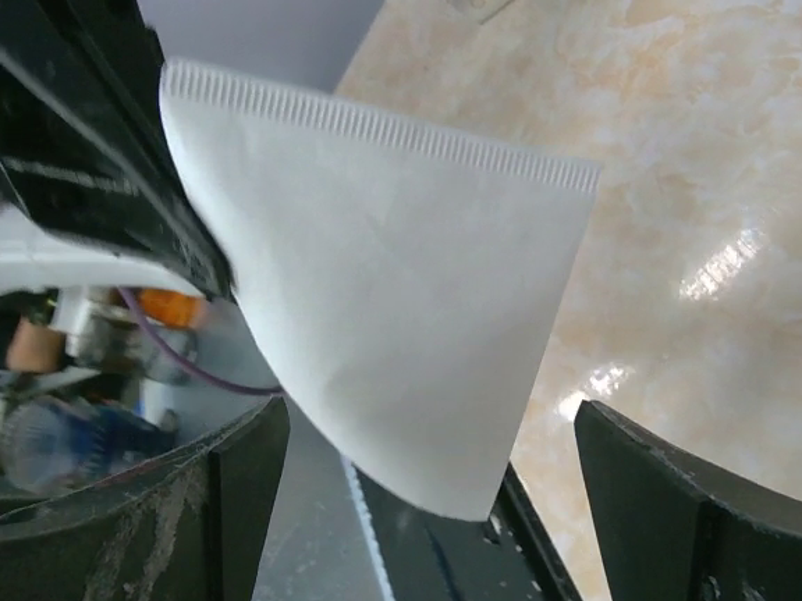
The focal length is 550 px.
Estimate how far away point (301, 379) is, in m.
0.161
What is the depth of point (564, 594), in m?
0.294
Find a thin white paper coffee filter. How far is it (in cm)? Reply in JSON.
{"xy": [400, 249], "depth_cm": 14.7}
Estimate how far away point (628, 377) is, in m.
0.290
